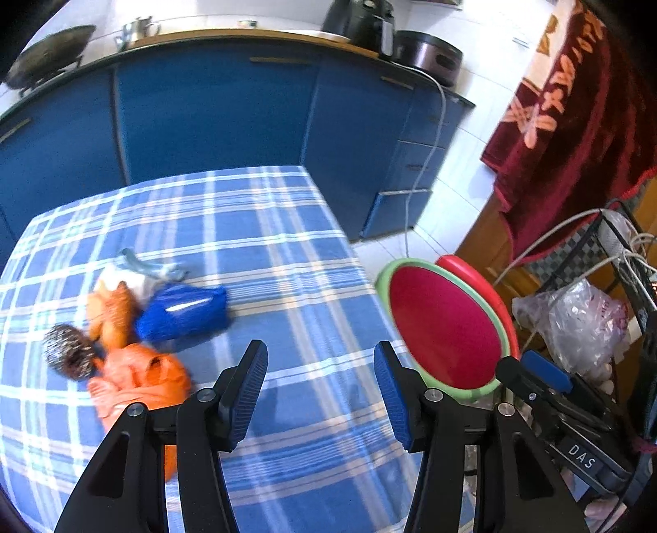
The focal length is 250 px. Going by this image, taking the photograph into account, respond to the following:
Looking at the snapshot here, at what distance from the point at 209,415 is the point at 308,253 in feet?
0.709

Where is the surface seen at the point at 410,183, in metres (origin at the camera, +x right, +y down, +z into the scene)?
(0.384, -0.428, 1.014)

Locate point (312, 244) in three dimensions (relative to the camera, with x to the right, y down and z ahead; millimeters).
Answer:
(-11, -40, 281)

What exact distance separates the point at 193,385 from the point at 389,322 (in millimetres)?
181

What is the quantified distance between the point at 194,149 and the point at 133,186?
22.0cm

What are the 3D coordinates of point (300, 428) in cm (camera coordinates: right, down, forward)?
(-1.6, 10.6, 15.9)

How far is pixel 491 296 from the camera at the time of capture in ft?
1.287

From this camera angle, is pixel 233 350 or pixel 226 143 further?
pixel 226 143

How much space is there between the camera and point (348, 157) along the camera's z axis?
73.7cm

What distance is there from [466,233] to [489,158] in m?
0.426

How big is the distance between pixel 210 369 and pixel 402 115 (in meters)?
0.889

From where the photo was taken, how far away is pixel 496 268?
0.886 meters

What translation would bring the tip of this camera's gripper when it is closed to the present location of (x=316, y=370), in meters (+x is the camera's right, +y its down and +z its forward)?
(-0.005, 0.036, 0.061)

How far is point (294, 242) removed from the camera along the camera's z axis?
0.913ft

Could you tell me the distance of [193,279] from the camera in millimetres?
222

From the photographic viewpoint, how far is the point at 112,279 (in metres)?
0.169

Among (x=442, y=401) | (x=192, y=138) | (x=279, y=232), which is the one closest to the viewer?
(x=442, y=401)

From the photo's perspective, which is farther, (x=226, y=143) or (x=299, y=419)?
(x=226, y=143)

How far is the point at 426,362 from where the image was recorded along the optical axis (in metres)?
0.497

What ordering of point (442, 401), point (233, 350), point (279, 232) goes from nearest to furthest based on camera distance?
point (442, 401) < point (233, 350) < point (279, 232)

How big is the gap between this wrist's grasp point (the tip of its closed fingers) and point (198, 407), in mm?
75

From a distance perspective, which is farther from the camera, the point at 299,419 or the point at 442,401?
the point at 299,419

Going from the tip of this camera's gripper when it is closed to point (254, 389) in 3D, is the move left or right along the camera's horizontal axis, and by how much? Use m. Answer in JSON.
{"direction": "left", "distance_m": 0.028}

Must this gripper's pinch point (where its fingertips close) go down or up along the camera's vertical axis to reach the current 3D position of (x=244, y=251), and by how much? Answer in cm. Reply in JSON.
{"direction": "up", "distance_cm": 6.5}

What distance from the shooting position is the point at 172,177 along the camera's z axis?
328 mm

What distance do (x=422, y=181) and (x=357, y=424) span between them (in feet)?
3.755

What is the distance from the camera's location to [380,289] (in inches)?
12.58
